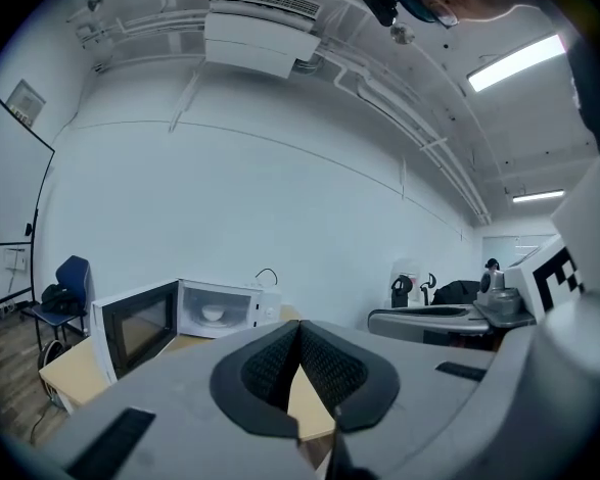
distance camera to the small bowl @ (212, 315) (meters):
0.57
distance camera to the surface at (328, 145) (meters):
1.38
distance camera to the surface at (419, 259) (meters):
1.80
